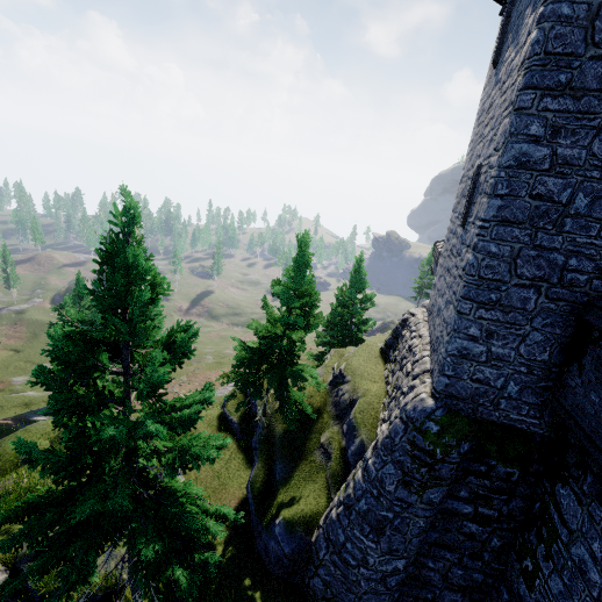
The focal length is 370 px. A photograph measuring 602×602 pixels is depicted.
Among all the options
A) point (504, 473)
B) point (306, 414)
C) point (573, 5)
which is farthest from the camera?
point (306, 414)

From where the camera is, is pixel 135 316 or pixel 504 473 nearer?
pixel 135 316

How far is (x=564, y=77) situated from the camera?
8.16 meters

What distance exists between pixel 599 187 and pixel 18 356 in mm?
78069

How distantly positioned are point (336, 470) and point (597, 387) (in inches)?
394

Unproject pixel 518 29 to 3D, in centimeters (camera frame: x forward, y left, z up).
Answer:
(1065, -610, 751)

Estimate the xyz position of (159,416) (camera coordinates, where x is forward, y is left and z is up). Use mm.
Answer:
(7905, 2996, -2498)

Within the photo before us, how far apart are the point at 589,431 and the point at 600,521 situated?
193 centimetres

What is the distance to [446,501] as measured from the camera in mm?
10628

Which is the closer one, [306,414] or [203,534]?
[203,534]

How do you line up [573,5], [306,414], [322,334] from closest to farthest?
1. [573,5]
2. [306,414]
3. [322,334]

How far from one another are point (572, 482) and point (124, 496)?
10.4 meters

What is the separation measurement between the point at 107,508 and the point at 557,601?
34.1 ft

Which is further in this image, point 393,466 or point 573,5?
point 393,466

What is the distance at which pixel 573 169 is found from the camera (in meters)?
8.46

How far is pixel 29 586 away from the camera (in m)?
11.3

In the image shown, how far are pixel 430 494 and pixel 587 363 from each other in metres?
5.42

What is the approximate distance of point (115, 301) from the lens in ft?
26.1

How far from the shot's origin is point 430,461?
10.1m

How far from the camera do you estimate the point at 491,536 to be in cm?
1067

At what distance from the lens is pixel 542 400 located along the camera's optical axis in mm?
9803

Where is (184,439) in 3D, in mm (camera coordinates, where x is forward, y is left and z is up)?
(8842, 2788, -3369)

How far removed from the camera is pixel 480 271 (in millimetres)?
9565
